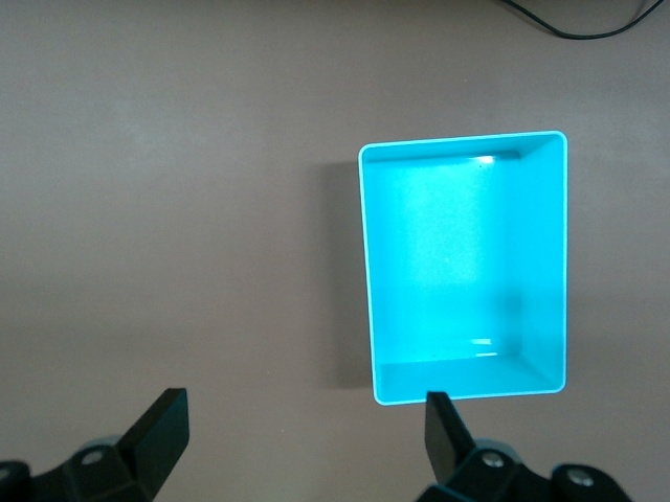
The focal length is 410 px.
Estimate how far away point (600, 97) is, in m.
0.56
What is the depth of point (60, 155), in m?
0.57
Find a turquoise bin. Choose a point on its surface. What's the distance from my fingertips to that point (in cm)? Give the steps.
Where the fingertips would meet: pixel (310, 400), depth ≈ 16.4 cm
Turquoise bin: pixel (466, 213), depth ≈ 57.5 cm
Ahead = object depth - fingertip depth = 57.5 - 16.4 = 41.1 cm
Right of the fingertips ≈ 19.4 cm
Down from the fingertips ≈ -11.5 cm
Straight-line distance = √(ahead² + right² + down²) = √(41.1² + 19.4² + (-11.5)²) = 46.9 cm
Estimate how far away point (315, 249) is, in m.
0.58
